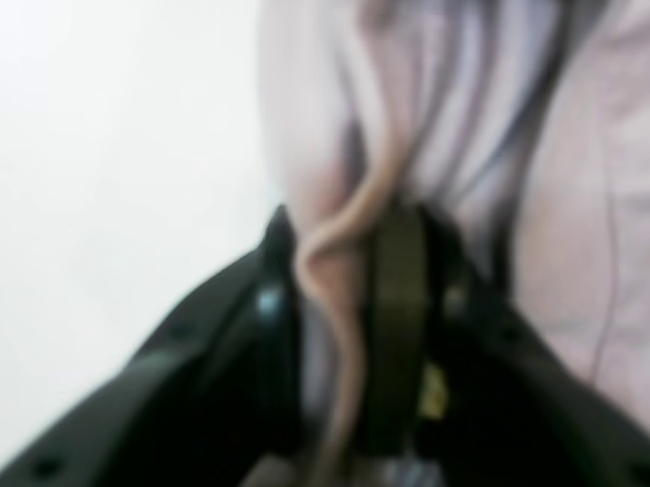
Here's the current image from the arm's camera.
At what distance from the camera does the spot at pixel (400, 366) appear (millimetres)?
94 millimetres.
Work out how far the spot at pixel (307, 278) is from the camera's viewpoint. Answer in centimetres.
9.5 centimetres.
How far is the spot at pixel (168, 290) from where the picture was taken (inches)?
4.8 inches.
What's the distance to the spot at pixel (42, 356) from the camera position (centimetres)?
11.8 centimetres.
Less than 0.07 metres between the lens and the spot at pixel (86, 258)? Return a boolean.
False
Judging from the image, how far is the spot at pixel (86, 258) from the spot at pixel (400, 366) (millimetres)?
63 millimetres.
